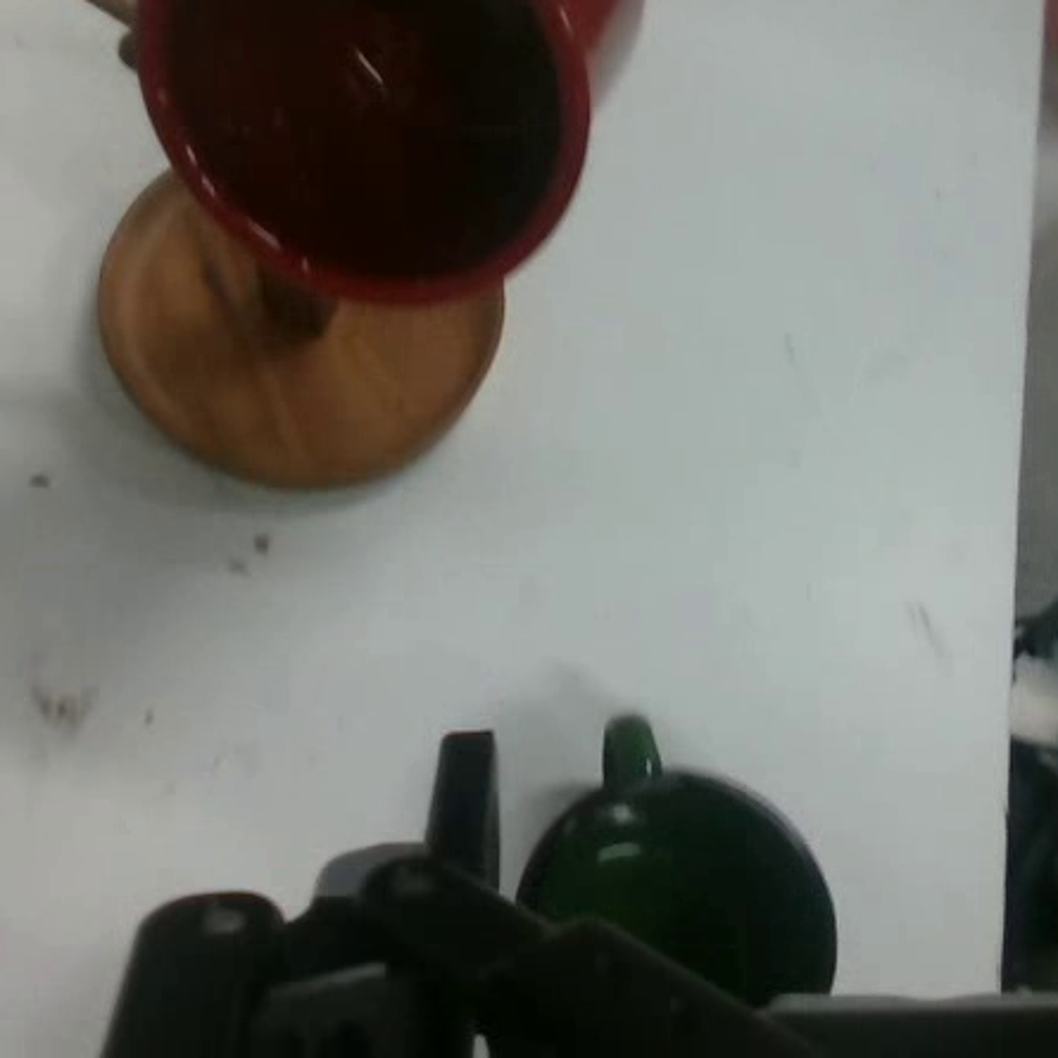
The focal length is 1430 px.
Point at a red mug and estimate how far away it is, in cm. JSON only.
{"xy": [367, 96], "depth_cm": 36.7}
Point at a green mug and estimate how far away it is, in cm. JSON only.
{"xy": [685, 873], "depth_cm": 47.5}
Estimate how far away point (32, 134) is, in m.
0.567
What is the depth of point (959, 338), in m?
0.577
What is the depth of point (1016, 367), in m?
0.574
